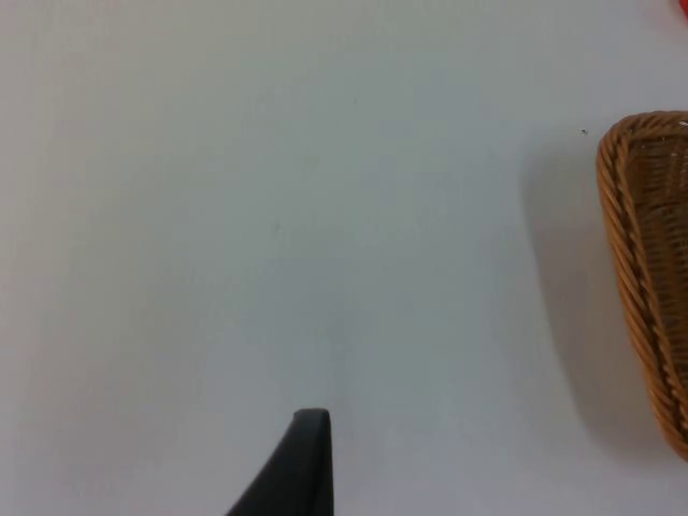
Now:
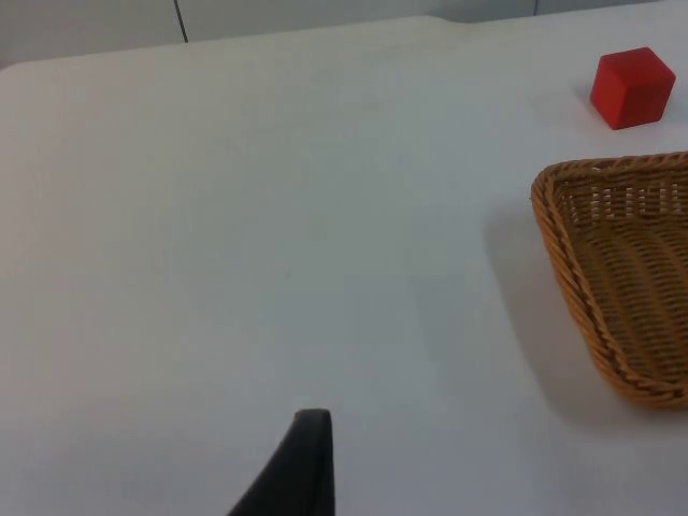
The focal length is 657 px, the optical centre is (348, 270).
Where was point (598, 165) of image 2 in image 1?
[687, 119]
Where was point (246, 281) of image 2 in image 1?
[225, 236]
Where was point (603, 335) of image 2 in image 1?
[668, 379]
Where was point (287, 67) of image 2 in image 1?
out of view
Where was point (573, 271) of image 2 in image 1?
[640, 282]
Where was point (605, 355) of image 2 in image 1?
[668, 405]
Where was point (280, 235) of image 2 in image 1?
[267, 171]
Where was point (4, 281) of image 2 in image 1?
out of view
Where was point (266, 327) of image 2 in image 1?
[249, 303]
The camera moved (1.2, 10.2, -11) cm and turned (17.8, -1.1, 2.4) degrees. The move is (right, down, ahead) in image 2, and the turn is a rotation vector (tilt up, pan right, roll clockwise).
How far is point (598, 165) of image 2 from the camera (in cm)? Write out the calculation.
Same point in image 1: (687, 119)
Lens distortion: small
Corrected for the turn = (687, 119) rotated by (-17.8, 1.1, -2.4) degrees = (692, 311)
Parallax in y = 311 - 165 = 146 px
Pixels from centre = 311 - 270 = 41 px
Depth = (focal length * move down - pixels from centre * move ahead) / parallax = (657 * 10.2 - 41 * (-11)) / 146 = (6701.4 - (-451)) / 146 = 7152.4 / 146 = 49.0 cm
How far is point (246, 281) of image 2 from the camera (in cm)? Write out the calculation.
Same point in image 1: (225, 236)
Lens distortion: small
Corrected for the turn = (225, 236) rotated by (-17.8, 1.1, -2.4) degrees = (237, 449)
Parallax in y = 449 - 281 = 168 px
Pixels from centre = 449 - 270 = 179 px
Depth = (focal length * move down - pixels from centre * move ahead) / parallax = (657 * 10.2 - 179 * (-11)) / 168 = (6701.4 - (-1969)) / 168 = 8670.4 / 168 = 51.6 cm
